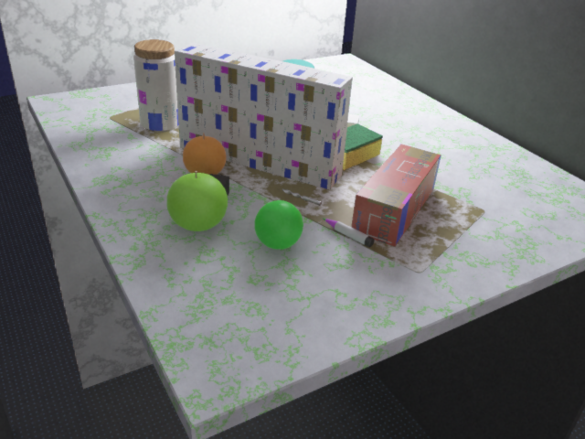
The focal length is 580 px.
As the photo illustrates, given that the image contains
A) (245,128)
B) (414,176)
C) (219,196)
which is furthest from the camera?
(245,128)

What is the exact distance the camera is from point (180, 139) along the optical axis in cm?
101.6

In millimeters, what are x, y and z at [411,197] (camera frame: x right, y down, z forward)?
(168, -32, 810)

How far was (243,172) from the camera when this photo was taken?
96.7 centimetres

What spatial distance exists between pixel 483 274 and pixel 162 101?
2.050ft

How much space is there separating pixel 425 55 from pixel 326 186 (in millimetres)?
540

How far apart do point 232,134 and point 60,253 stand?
730 millimetres

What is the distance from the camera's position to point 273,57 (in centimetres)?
147.9

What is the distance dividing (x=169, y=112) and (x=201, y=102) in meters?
0.122

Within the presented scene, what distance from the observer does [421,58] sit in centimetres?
130.9

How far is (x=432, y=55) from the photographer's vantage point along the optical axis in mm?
1276

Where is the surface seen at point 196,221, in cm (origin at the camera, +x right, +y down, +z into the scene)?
(-12.9, 0.3, 78.4)

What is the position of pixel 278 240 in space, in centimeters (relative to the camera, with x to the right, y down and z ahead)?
(-1.9, 2.8, 76.3)

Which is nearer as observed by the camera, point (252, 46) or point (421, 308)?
point (421, 308)

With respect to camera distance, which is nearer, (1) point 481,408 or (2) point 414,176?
(2) point 414,176

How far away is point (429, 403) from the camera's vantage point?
1.617m

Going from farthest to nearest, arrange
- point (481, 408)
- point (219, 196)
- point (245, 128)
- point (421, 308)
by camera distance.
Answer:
1. point (481, 408)
2. point (245, 128)
3. point (219, 196)
4. point (421, 308)

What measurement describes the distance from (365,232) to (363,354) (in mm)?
225

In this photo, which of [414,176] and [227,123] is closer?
[414,176]

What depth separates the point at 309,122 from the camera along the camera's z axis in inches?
34.95

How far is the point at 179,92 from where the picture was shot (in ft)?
3.169

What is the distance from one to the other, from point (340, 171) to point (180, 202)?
0.985 feet

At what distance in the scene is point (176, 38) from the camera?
132.7 cm
